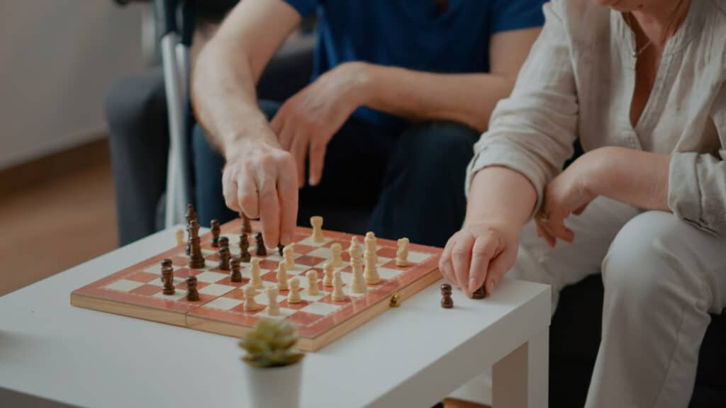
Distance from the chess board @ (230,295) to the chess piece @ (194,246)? 0.14 meters.
